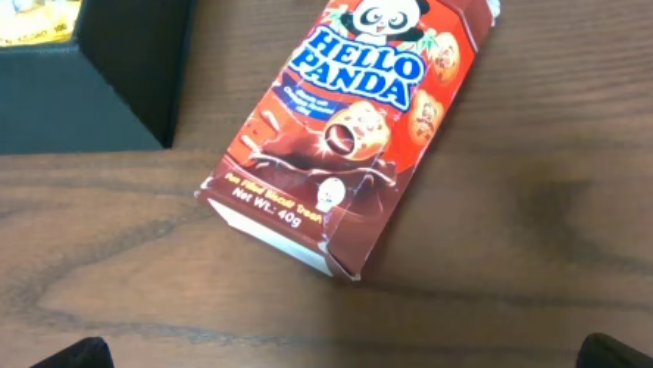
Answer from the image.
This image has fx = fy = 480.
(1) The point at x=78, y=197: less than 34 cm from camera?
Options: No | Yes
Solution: Yes
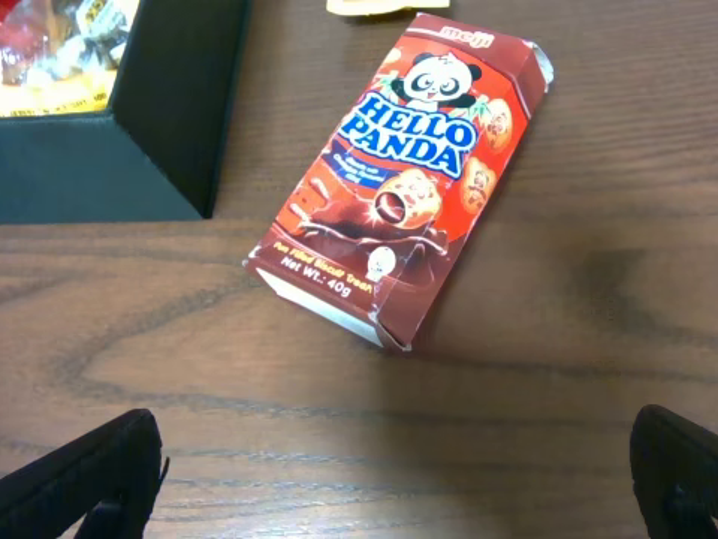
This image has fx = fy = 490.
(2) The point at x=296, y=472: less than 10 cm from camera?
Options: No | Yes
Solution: No
